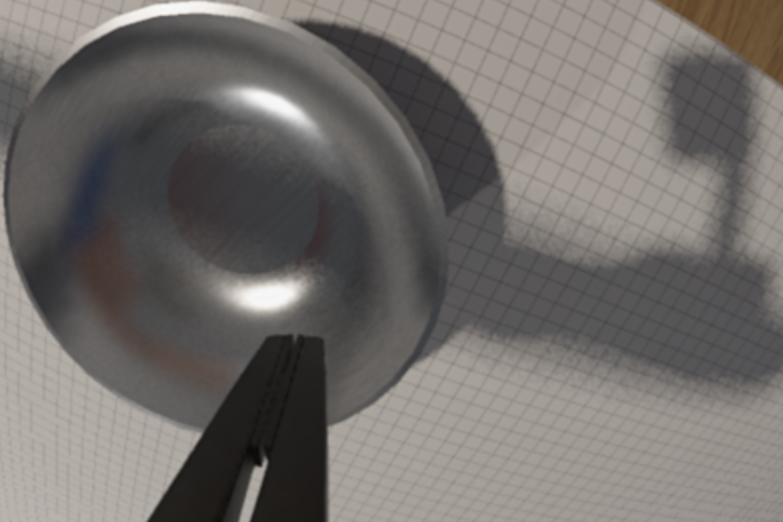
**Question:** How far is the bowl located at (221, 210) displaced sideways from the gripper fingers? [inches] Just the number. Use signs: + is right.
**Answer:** -2.2

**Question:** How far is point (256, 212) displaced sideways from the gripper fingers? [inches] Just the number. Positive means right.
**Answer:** -1.5

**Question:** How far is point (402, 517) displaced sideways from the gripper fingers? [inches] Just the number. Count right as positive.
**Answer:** 1.1

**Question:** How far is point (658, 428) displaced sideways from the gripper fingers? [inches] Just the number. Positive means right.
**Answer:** 7.0

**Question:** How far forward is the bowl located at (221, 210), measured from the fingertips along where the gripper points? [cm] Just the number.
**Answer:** 11.4

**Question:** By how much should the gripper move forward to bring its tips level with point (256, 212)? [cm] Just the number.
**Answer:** 11.4

